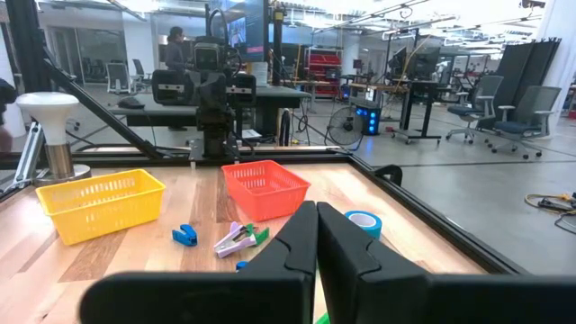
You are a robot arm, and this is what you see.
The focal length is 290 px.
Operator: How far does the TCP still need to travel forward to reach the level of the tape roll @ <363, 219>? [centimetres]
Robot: 31.5
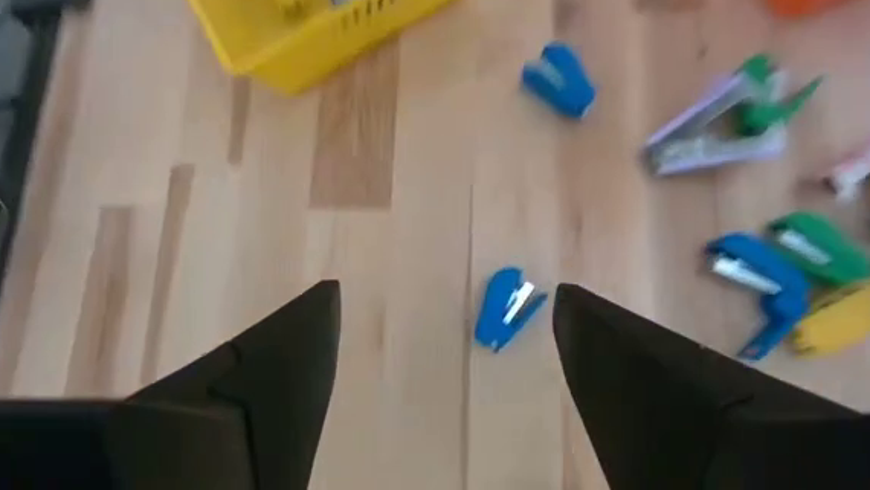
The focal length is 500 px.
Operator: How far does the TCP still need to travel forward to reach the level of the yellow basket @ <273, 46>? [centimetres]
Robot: 15.5
